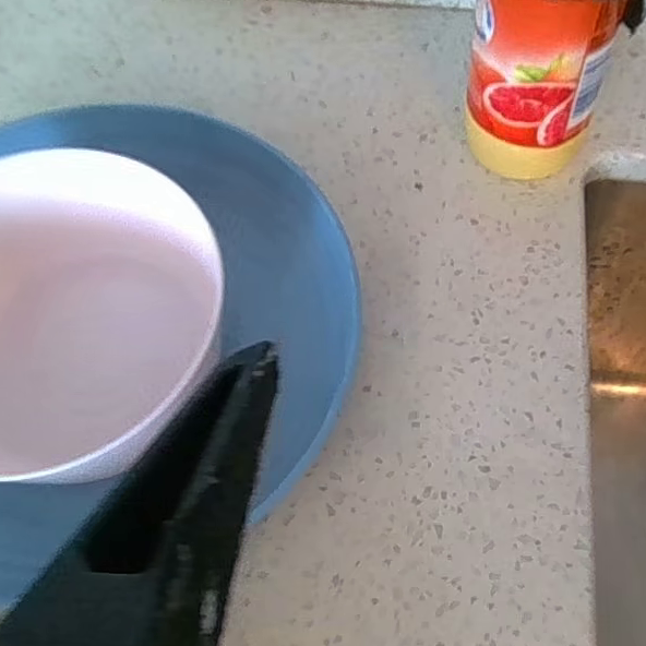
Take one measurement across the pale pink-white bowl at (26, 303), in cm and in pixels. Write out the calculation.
True span ≈ 10.5 cm
Edges: (24, 480), (29, 151)
Span in the image = √((29 - 24)² + (480 - 151)²) = 329 px
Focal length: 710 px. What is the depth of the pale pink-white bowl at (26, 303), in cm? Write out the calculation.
Distance = focal length · true span / span in the image = 710 · 10.5 / 329 = 22.7 cm
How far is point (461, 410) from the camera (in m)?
0.249
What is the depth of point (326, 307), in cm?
23.8
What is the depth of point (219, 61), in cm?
33.3
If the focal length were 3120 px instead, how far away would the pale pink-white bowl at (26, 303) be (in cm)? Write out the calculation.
Distance = focal length · true span / span in the image = 3120 · 10.5 / 329 = 99.6 cm
